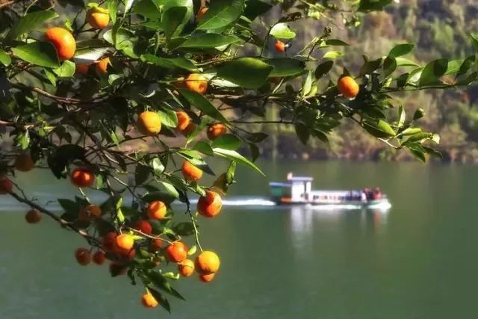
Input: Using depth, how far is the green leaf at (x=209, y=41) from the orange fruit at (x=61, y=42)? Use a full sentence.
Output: The orange fruit at (x=61, y=42) lies at a distance from the green leaf at (x=209, y=41) of about 0.8 ft.
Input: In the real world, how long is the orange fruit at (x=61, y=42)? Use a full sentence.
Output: Tip to tip, the orange fruit at (x=61, y=42) measures about 0.2 ft.
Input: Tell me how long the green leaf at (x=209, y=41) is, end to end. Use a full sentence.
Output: Tip to tip, the green leaf at (x=209, y=41) measures about 0.3 ft.
